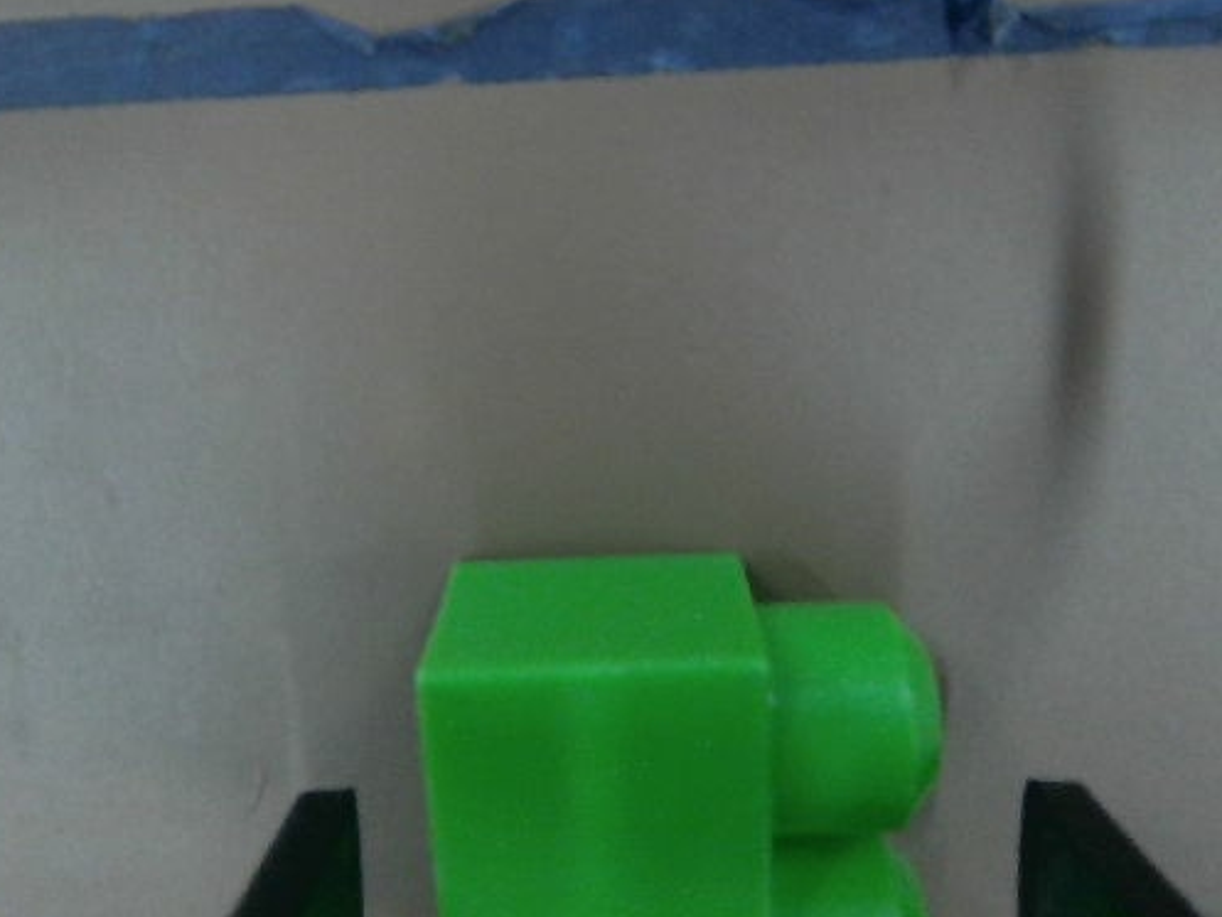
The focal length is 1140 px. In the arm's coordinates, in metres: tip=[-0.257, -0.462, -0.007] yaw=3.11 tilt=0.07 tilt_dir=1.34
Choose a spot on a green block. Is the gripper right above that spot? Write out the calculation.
Green block: pixel (647, 738)
Spot straight below the gripper: (684, 817)
Offset right in the image ≈ -0.006 m
Offset up in the image ≈ 0.029 m
Image right, in the arm's axes = (cos(yaw), sin(yaw)) = (cos(3.11), sin(3.11)) = (-1.000, 0.032)
Image up, in the arm's axes = (-sin(yaw), cos(yaw)) = (-0.032, -1.000)
Move = offset right × image right + offset up × image up = -0.006 × (-1.000, 0.032) + 0.029 × (-0.032, -1.000) = (0.005, -0.029) m
New position = tip + move = (-0.257, -0.462) + (0.005, -0.029) = (-0.252, -0.491) m
Distance to move = √(0.005² + (-0.029)²) = 0.029 m
Lined up (within 0.02 m)? 0.029 ≥ 0.02, so no
